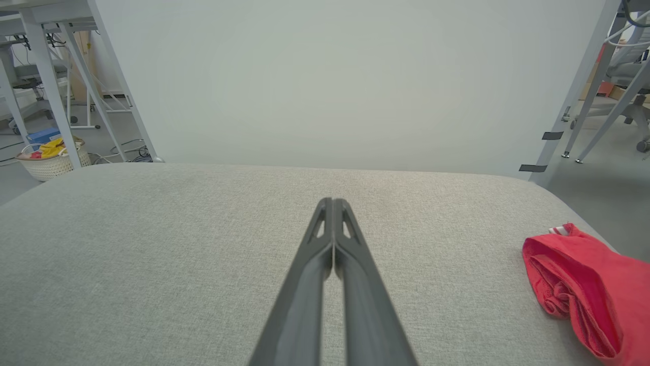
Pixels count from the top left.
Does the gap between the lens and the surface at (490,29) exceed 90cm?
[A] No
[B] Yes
[A] No

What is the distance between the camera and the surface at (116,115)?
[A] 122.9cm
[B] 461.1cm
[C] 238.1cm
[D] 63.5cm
[C] 238.1cm

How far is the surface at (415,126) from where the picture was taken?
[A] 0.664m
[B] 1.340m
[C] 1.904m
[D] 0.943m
[A] 0.664m

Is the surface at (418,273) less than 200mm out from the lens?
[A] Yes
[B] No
[B] No

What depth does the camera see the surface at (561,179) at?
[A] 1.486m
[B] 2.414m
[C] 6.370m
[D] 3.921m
[A] 1.486m

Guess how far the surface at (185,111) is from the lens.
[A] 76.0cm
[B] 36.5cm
[A] 76.0cm

